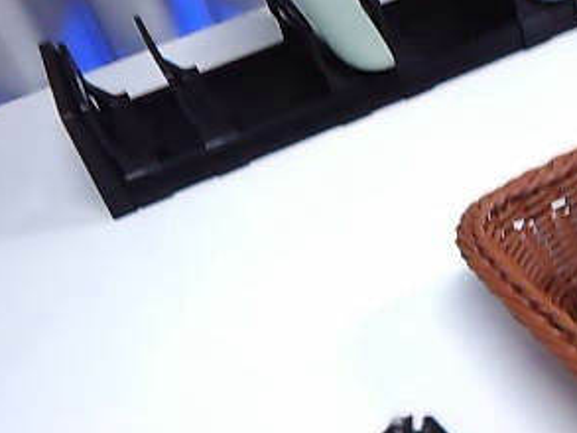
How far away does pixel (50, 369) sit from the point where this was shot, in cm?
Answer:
around 48.8 cm
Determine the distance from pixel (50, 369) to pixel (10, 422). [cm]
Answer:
around 3.5 cm
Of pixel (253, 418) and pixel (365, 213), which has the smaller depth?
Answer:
pixel (253, 418)
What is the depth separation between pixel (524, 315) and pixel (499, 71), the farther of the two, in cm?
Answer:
around 25.6 cm
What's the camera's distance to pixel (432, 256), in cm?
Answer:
around 47.3 cm
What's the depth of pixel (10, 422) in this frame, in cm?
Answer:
around 46.5 cm
